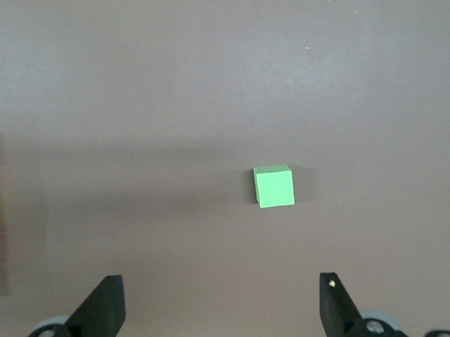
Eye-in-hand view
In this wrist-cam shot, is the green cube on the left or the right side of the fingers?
right
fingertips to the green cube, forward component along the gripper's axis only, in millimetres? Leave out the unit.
393
